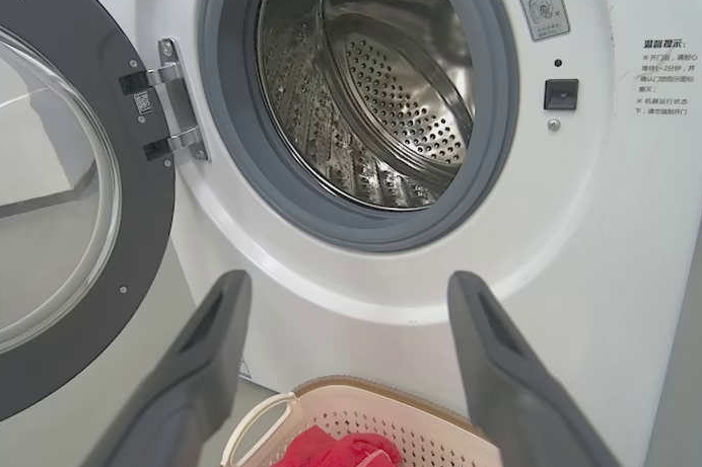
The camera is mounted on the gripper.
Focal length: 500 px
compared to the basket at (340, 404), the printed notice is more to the right in this shot.
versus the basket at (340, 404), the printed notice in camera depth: closer
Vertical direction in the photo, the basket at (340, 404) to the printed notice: up.
